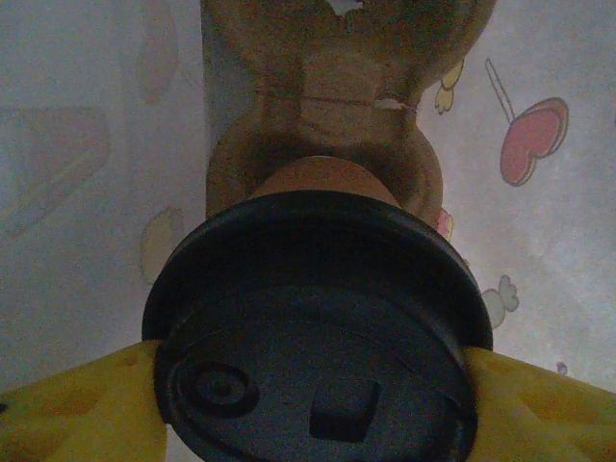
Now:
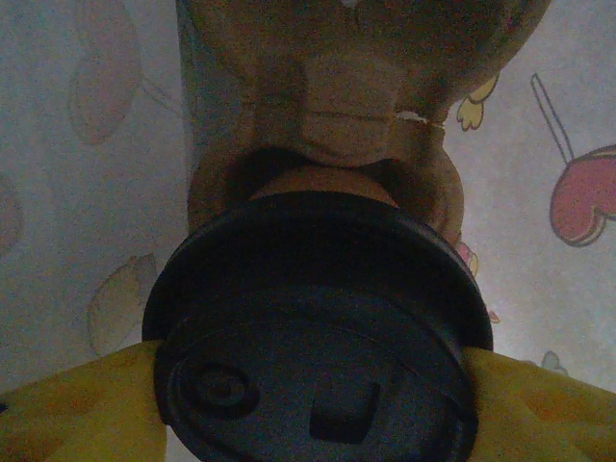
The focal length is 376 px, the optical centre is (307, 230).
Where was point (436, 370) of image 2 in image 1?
on the gripper
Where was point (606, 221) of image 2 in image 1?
[537, 160]
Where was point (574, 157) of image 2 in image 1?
[514, 117]
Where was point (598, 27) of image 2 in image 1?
[526, 17]
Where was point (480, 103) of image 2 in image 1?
[451, 89]
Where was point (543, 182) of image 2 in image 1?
[495, 142]
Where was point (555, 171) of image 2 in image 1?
[503, 132]
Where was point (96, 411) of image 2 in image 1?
on the gripper
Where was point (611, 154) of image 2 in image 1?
[538, 109]
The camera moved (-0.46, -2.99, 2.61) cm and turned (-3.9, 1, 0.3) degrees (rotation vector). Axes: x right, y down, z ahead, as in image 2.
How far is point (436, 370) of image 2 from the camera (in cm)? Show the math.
Match in image 1: it moves with the camera, so can't triangulate
Depth ≈ 6.8 cm
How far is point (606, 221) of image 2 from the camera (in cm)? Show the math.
Match in image 1: (537, 160)
Lens distortion: small
Corrected for the turn = (537, 160) rotated by (3.9, -1, -0.3) degrees = (531, 133)
Parallax in y = 133 - 221 = -88 px
Pixels from centre = 133 - 230 = -97 px
Depth = (focal length × move down - pixels from centre × move ahead) / parallax = (376 × (-2.99) - (-97) × 2.61) / (-88) = (-1124.24 - (-253.17)) / (-88) = -871.07 / (-88) = 9.9 cm
